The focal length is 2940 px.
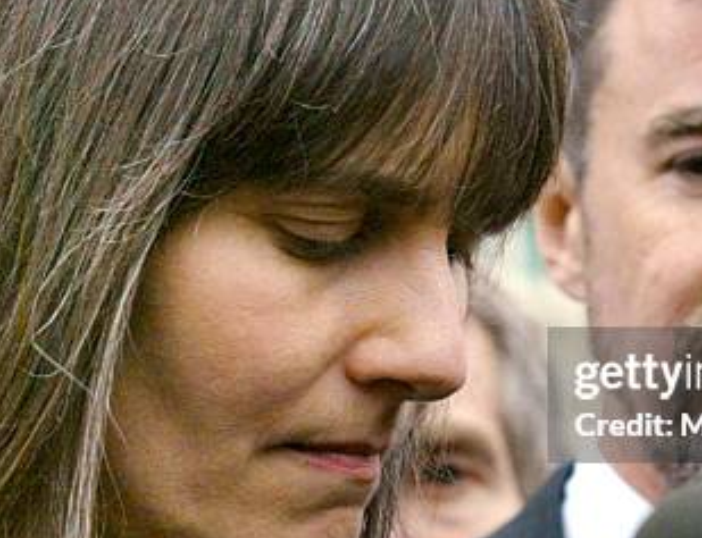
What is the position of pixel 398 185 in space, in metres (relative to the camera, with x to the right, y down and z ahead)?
(0.04, -0.07, 2.40)

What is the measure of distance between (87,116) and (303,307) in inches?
9.7

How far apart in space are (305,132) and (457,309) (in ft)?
0.65

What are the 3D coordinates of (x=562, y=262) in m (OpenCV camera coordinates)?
(0.26, -0.01, 3.68)

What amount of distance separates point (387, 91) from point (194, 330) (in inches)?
10.1

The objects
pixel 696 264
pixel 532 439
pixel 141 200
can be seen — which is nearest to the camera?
pixel 141 200

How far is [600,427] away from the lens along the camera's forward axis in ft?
10.8

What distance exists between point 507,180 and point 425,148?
0.39 feet

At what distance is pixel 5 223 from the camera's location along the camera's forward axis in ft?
7.92

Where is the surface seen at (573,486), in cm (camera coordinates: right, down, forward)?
(26, 26, 344)

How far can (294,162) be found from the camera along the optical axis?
2380 millimetres

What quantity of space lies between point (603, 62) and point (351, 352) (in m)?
1.32

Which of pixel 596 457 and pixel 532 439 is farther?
pixel 532 439

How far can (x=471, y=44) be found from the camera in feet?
8.15

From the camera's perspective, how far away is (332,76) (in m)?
2.40

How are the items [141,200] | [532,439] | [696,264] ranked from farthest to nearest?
[532,439] > [696,264] > [141,200]

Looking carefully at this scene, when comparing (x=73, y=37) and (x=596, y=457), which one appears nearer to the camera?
(x=73, y=37)

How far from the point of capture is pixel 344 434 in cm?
237

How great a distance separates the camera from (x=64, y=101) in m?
2.42

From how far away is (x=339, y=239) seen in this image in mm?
2388

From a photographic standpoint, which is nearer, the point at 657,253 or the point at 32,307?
the point at 32,307

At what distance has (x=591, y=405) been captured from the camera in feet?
10.9

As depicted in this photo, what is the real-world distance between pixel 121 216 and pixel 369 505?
1.62 ft
